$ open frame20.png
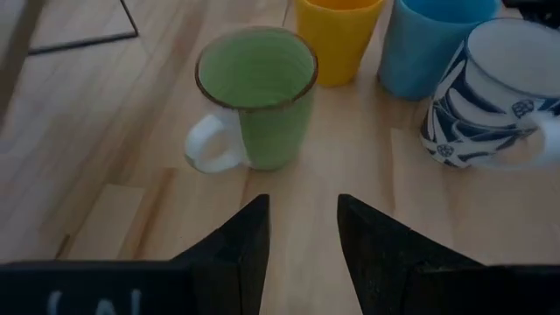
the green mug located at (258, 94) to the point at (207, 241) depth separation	7.2 inches
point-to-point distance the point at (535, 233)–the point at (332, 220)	6.8 inches
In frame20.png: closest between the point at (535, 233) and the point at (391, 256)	the point at (391, 256)
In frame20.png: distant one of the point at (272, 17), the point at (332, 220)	the point at (272, 17)
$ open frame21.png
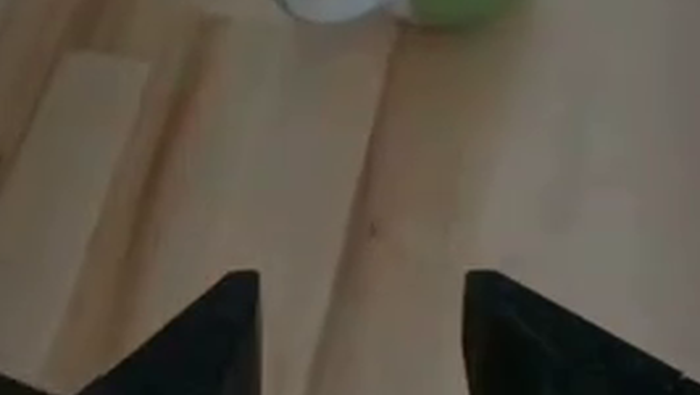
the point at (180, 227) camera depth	12.1 inches
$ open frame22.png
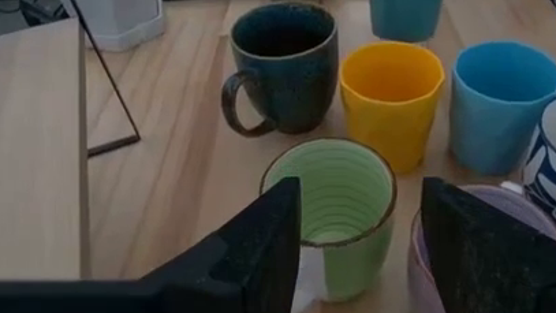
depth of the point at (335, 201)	12.9 inches
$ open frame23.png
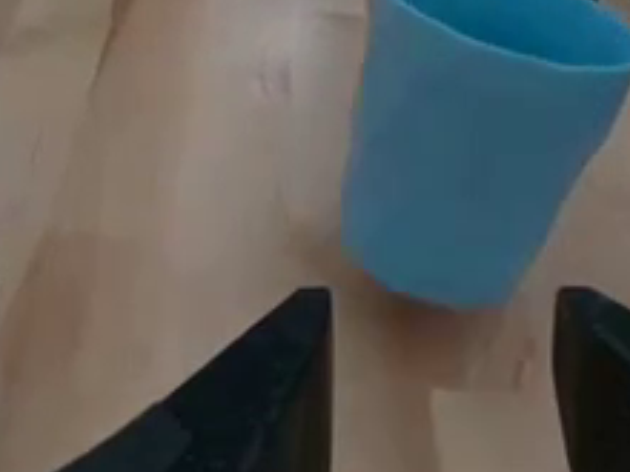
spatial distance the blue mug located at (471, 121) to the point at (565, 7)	3.2 inches
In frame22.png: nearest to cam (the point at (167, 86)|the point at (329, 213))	the point at (329, 213)
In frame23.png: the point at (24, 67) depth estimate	17.0 inches
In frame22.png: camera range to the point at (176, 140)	19.1 inches
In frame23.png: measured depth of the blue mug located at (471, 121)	11.2 inches
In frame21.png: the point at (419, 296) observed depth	11.4 inches
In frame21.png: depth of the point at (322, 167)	12.3 inches
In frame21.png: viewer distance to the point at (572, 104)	12.3 inches
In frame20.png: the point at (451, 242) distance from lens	9.3 inches
